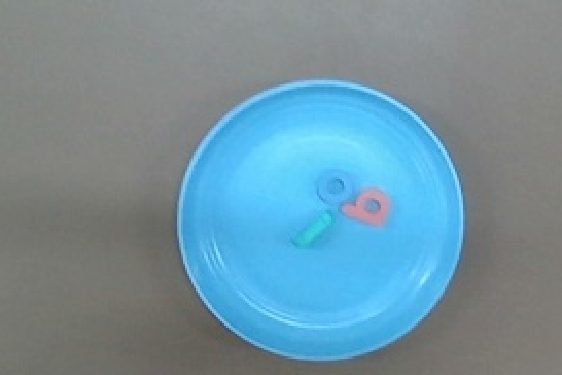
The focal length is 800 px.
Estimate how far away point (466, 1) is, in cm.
54.9
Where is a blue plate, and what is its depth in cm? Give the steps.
Pixel: (320, 215)
Edges: (178, 220), (462, 220)
Apparent size = 462 - 178 = 284 px
Actual size ~ 19.6 cm
Depth = focal length * actual size / apparent size = 800 * 19.6 / 284 = 55.2 cm
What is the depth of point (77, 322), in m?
0.580
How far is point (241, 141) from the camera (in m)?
0.549
